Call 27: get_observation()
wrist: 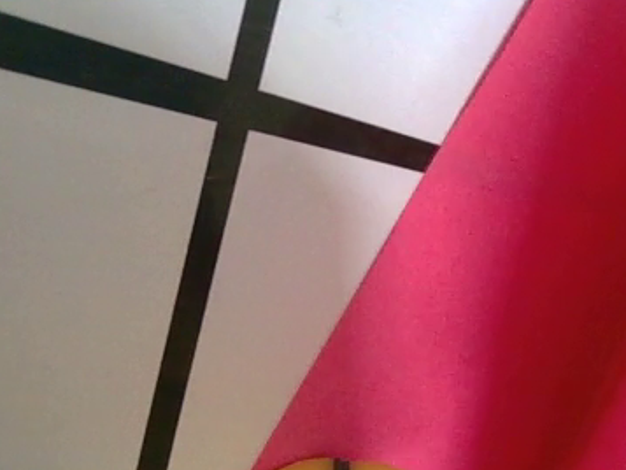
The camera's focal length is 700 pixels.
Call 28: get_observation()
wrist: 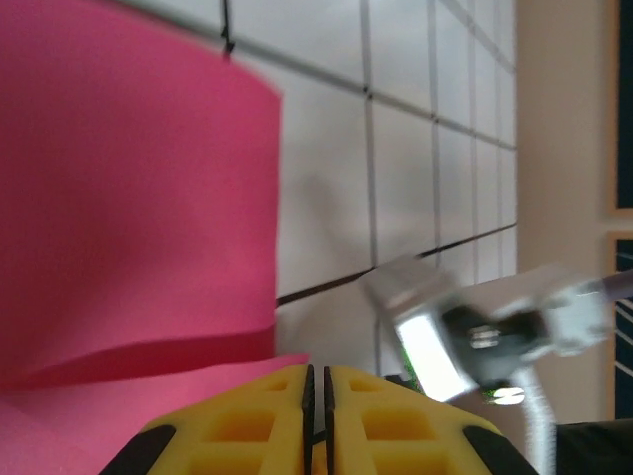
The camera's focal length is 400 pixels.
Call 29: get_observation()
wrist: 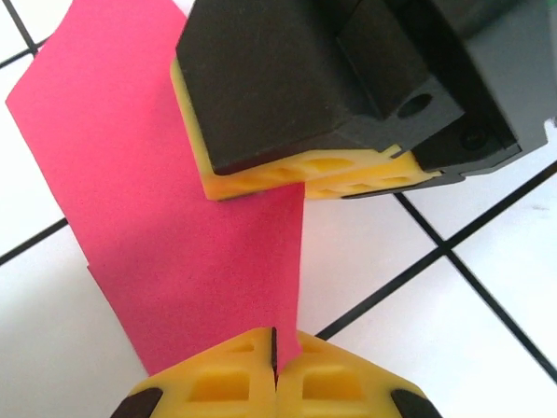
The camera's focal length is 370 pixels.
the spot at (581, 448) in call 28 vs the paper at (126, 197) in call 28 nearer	The paper at (126, 197) in call 28
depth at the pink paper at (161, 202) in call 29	155 millimetres
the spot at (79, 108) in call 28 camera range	103 millimetres
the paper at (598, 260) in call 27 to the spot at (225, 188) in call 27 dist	92 millimetres
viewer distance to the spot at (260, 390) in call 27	81 millimetres
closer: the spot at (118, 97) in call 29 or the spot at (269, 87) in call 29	The spot at (269, 87) in call 29
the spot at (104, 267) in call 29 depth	149 millimetres
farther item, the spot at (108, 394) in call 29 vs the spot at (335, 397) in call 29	The spot at (108, 394) in call 29
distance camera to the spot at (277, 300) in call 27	79 millimetres
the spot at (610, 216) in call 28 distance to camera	533 millimetres
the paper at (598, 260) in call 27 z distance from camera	134 millimetres
